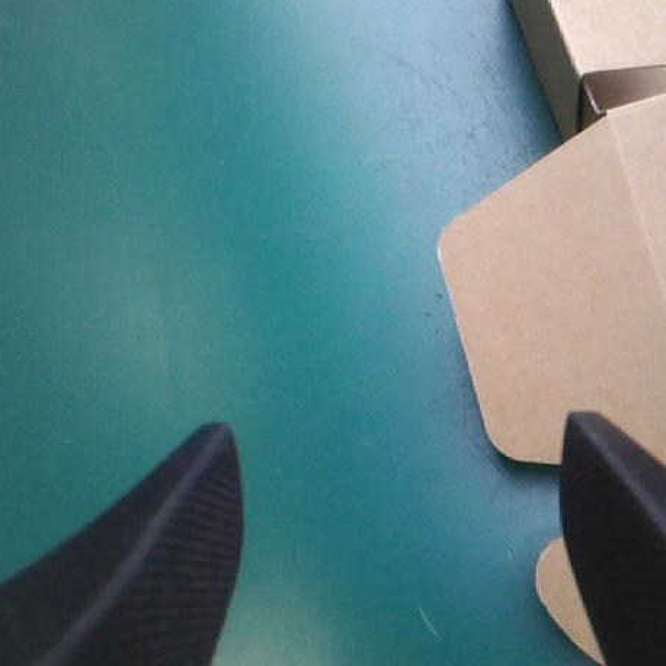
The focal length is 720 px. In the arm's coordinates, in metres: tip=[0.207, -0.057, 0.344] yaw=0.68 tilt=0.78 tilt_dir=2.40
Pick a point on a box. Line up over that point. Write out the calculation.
Box: pixel (617, 37)
Where the gripper would land: (483, 551)
Gap right in the picture ≈ 0.087 m
Gap up in the picture ≈ 0.229 m
Picture right, in the arm's axes = (cos(yaw), sin(yaw)) = (cos(0.68), sin(0.68)) = (0.778, 0.629)
Picture up, in the arm's axes = (-sin(yaw), cos(yaw)) = (-0.629, 0.778)
Move = gap right * picture right + gap up * picture up = 0.087 * (0.778, 0.629) + 0.229 * (-0.629, 0.778) = (-0.076, 0.233) m
Target = tip + move = (0.207, -0.057) + (-0.076, 0.233) = (0.131, 0.176) m
Length of the move = sqrt((-0.076)^2 + 0.233^2) = 0.245 m
Lined up before moving (within 0.02 m)? 0.245 >= 0.02, so no
